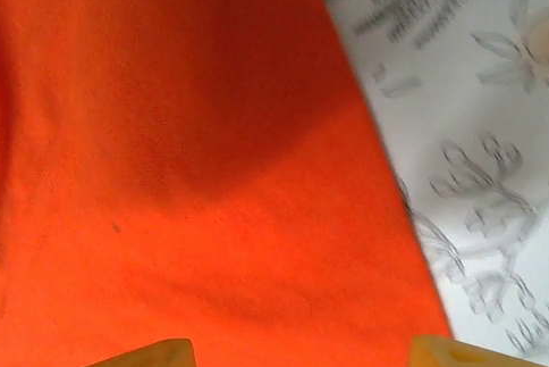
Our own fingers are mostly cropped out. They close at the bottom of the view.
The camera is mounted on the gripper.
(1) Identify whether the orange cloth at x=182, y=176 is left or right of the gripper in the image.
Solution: Left, judging by the image.
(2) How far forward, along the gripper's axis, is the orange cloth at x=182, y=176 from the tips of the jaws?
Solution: Estimated 0.044 meters.
